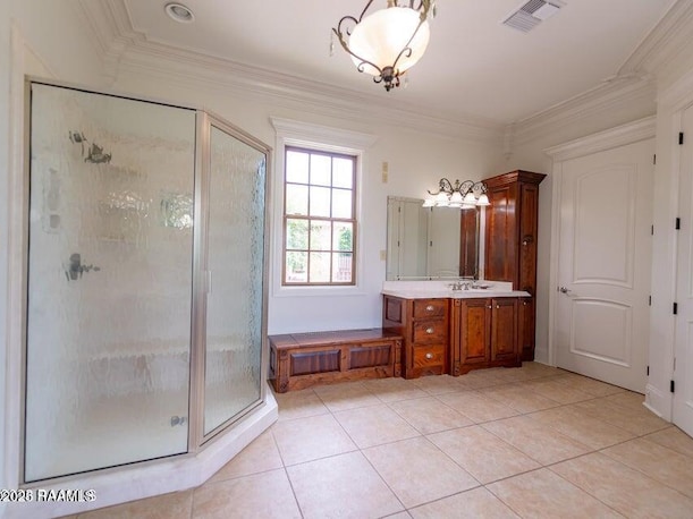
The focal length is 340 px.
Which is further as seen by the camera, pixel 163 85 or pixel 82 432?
pixel 163 85

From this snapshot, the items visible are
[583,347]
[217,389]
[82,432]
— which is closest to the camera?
[82,432]

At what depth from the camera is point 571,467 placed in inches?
74.5

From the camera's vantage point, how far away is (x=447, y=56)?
111 inches

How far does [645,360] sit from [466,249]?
76.2 inches

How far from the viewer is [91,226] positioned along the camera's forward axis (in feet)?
5.59

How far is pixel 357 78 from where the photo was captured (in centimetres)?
319

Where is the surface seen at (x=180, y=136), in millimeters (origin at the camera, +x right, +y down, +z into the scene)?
(-885, -659, 1829)

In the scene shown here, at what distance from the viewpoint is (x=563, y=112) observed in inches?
144

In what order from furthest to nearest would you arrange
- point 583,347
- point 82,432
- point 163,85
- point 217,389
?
1. point 583,347
2. point 163,85
3. point 217,389
4. point 82,432

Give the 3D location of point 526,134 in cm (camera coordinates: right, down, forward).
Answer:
(220, -153, 412)

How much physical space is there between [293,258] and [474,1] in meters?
2.47

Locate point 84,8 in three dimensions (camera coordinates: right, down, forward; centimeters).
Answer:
(-165, -159, 216)

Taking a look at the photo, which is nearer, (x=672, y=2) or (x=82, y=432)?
(x=82, y=432)

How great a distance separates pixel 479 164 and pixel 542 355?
2389 mm

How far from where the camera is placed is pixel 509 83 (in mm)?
3225

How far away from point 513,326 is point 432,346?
3.29 ft

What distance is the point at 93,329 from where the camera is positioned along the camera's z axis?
1720 millimetres

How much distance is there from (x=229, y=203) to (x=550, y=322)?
11.8 feet

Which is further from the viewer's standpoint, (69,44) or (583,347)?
(583,347)

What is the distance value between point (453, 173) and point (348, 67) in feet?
5.87

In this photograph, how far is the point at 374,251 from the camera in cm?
368

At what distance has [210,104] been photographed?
10.1ft
